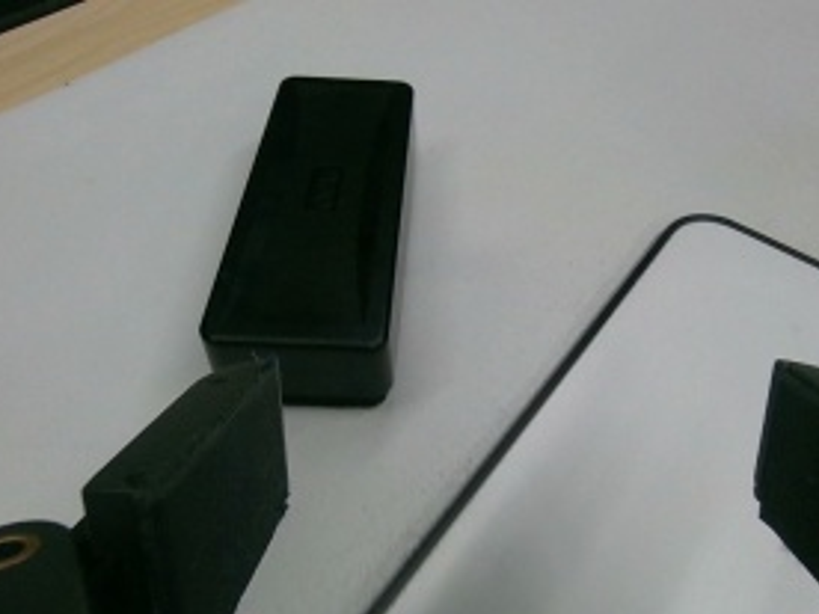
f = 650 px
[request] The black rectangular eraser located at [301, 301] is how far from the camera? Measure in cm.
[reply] Roughly 17.7 cm from the viewpoint.
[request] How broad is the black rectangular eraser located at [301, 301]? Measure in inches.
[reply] The black rectangular eraser located at [301, 301]: about 2.0 in.
